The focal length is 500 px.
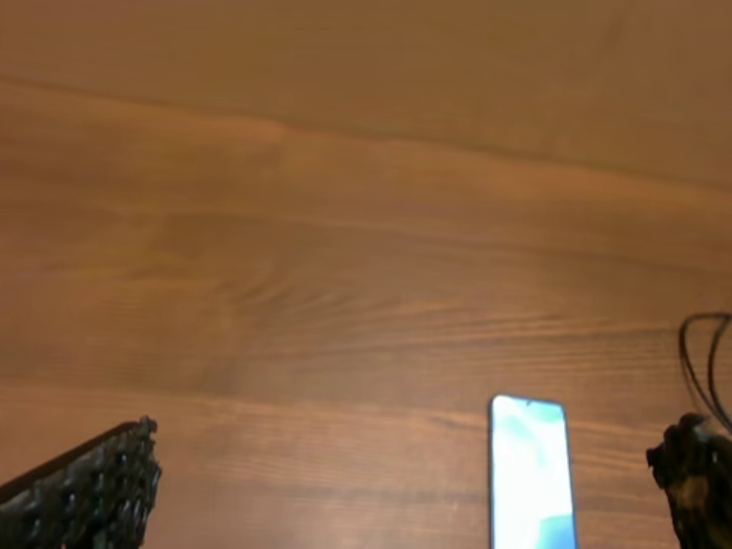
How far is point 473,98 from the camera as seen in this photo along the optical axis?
62.1 centimetres

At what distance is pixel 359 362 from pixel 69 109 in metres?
0.473

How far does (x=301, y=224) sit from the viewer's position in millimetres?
568

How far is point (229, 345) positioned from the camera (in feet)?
1.572

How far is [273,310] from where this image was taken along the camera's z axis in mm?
505

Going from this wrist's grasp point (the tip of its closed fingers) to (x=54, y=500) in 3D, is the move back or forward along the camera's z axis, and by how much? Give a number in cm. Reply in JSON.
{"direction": "back", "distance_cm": 2.3}

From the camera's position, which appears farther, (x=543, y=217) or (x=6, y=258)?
(x=543, y=217)

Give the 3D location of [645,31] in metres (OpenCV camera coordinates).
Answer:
(0.316, -0.275, 0.538)

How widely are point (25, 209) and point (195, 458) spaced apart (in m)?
0.325

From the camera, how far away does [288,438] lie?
1.441ft

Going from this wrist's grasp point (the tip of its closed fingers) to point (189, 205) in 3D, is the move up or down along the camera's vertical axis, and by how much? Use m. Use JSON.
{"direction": "up", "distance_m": 0.111}

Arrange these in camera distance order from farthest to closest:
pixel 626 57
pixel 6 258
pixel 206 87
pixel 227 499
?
pixel 206 87 > pixel 626 57 > pixel 6 258 > pixel 227 499

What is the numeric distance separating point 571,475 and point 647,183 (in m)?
0.454

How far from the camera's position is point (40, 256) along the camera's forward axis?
19.82 inches

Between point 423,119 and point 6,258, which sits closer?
point 6,258

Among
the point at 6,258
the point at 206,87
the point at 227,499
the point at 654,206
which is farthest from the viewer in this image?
the point at 654,206

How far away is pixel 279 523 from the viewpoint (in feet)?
1.320

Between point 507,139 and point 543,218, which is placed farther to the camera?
point 507,139

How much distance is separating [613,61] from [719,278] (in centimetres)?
30.8

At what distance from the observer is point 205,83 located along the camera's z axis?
0.621 m

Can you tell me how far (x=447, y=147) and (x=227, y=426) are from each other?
450 mm

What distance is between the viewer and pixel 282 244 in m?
0.550

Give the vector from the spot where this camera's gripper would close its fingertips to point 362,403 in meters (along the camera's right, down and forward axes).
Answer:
(-0.007, 0.087, 0.369)

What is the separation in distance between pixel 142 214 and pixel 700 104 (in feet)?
2.269

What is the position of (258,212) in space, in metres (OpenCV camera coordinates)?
(-0.121, -0.070, 0.569)

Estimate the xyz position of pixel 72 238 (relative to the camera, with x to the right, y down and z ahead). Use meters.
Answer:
(-0.299, -0.037, 0.519)

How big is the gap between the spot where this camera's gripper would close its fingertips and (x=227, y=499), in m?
0.365
